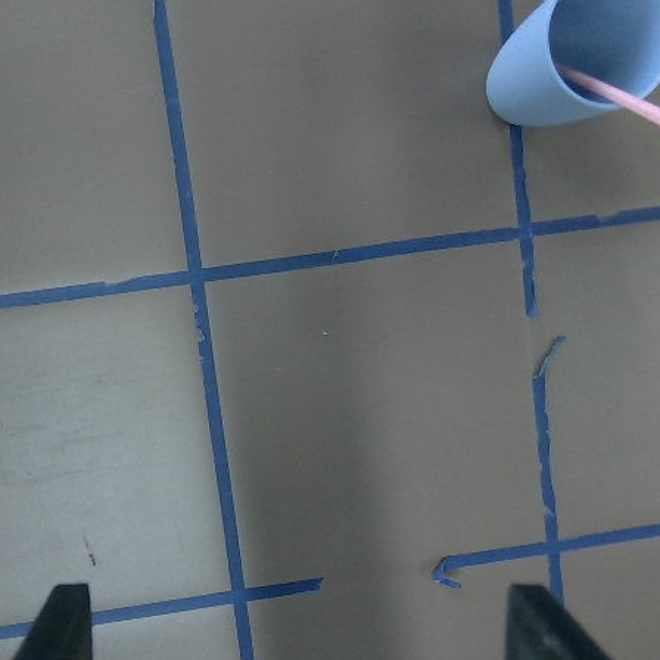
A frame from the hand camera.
Would a move to the left bring the gripper in line with the cup located at (x=547, y=89)?
nope

What's the lateral misalignment of the stick located at (x=650, y=111) relative to the jaws, in cm?
21.0 to the right

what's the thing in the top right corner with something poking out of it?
a light blue cup

What vertical correction in the tool frame aligns the tool tip with the stick located at (x=650, y=111), in cm?
16.7 up

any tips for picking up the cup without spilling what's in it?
grip the sides gently, keep it upright

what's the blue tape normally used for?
masking or marking out surfaces

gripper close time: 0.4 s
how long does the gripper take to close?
The gripper takes 0.4 s to close.

